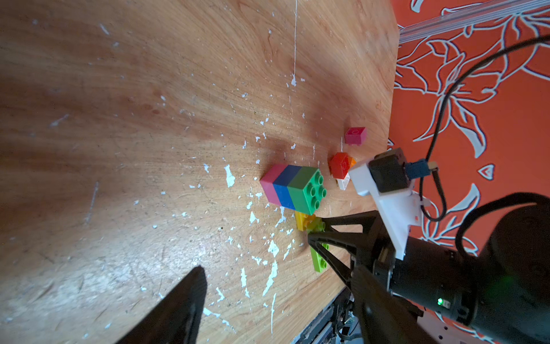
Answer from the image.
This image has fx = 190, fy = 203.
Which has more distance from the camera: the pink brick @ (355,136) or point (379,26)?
point (379,26)
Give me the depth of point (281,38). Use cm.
22 cm
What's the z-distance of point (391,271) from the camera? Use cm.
19 cm
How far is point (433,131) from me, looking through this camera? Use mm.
644 mm
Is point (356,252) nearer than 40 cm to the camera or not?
yes
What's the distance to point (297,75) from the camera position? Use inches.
10 in
